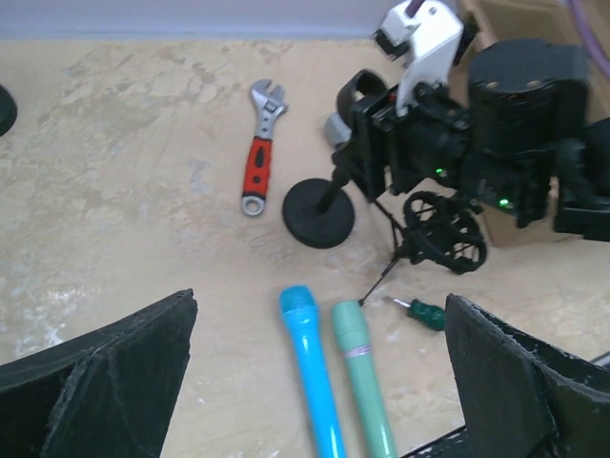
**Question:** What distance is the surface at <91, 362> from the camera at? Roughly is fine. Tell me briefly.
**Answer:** The surface at <91, 362> has a depth from the camera of 9 centimetres.

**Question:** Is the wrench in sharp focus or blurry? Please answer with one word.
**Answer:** Sharp

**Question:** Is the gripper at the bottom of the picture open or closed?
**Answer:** The gripper is open, with its two fingers spread wide apart.

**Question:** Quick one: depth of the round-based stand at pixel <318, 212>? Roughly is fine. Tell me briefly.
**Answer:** The round-based stand at pixel <318, 212> lies at roughly 60 centimetres from the camera.

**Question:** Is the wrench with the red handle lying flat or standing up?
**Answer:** It is lying flat on the surface.

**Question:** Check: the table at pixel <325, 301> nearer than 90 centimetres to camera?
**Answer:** yes

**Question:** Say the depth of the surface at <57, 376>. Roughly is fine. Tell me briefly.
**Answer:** The z-distance from the camera to the surface at <57, 376> is 8 centimetres.

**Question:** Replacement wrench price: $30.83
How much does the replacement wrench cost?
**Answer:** The replacement wrench costs $30.83.

